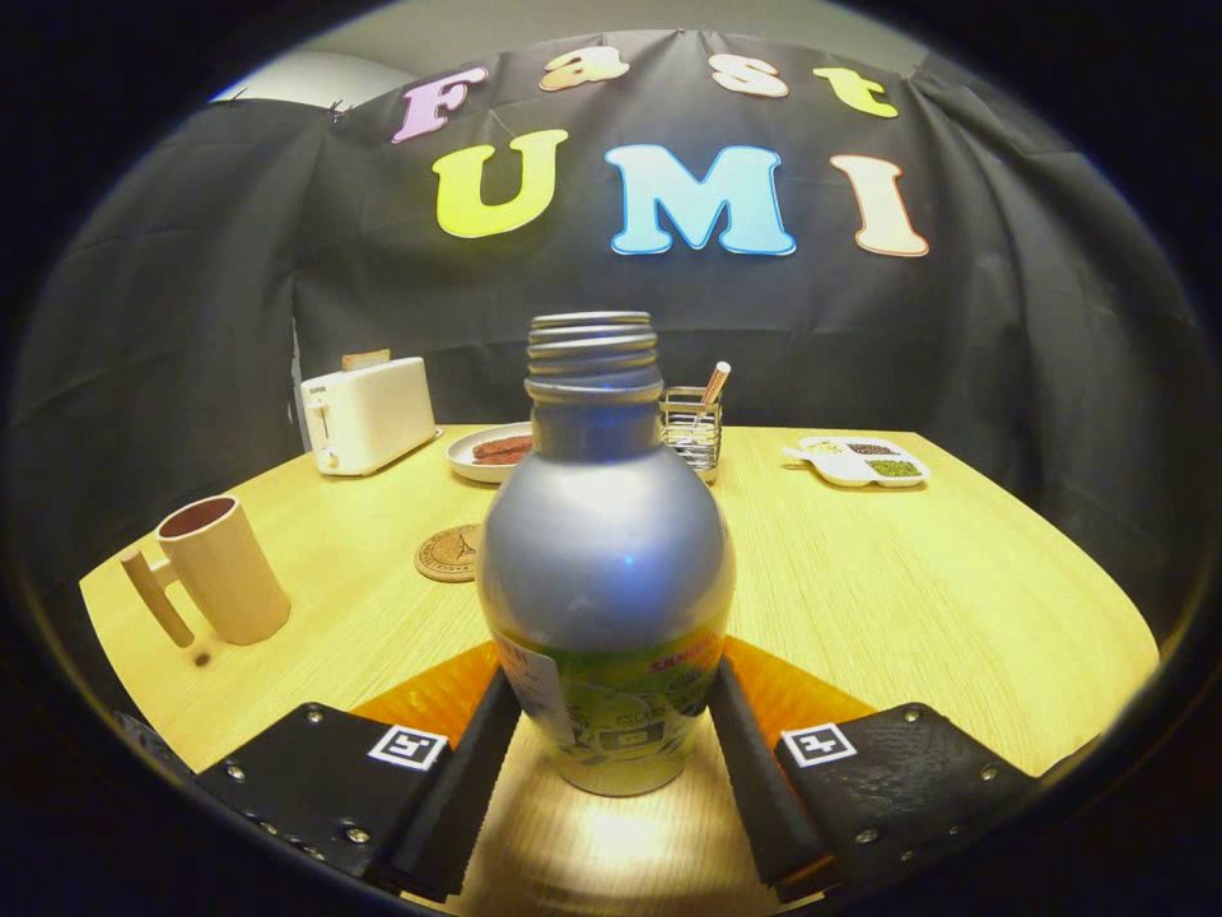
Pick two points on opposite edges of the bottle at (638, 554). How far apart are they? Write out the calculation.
True size ≈ 5.6 cm
Opposite edges: (480, 554), (732, 554)
Apparent size = 732 - 480 = 252 px
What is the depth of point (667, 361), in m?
0.718
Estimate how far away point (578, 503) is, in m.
0.081
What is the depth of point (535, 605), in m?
0.079
